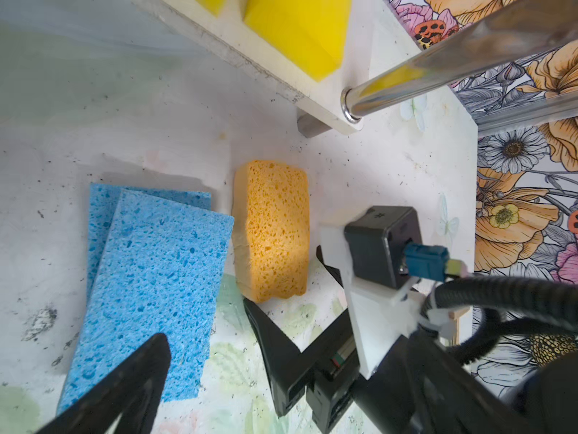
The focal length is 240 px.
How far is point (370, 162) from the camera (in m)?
0.35
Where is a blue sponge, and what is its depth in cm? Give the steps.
Pixel: (157, 282)
Edges: (91, 298), (210, 333)
Size in pixels = sqrt((210 - 91)^2 + (333 - 298)^2) = 124 px
Real size ≈ 7.5 cm
Depth = focal length * real size / size in pixels = 240 * 7.5 / 124 = 14.5 cm
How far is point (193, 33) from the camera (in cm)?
15.0
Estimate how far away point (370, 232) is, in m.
0.12
